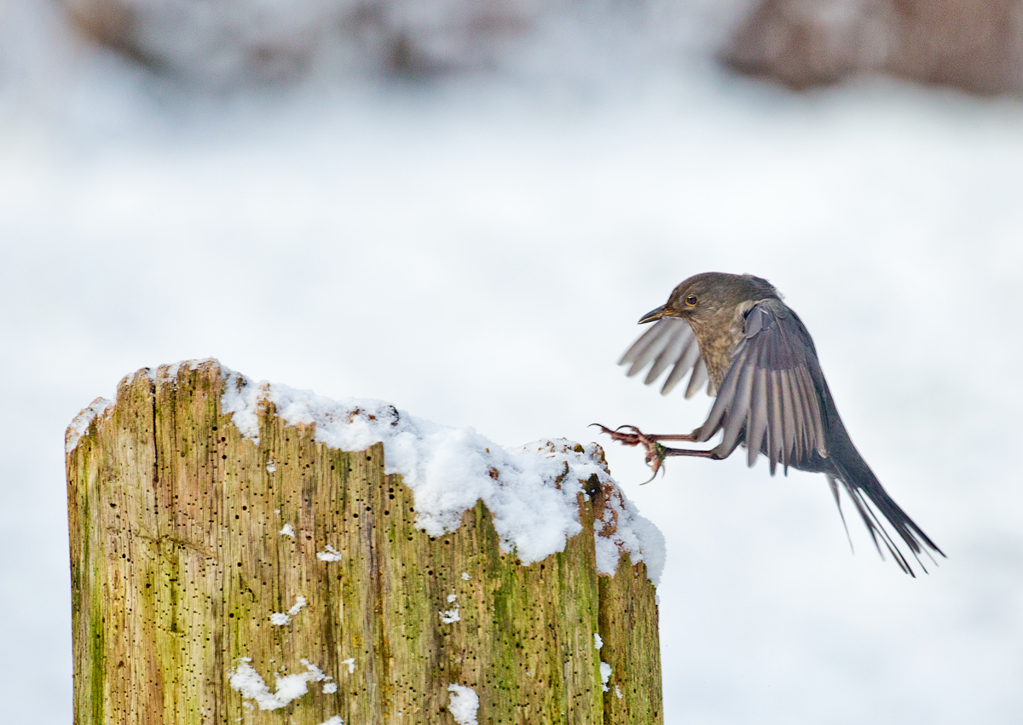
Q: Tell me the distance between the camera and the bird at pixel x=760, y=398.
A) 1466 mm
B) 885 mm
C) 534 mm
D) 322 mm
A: C
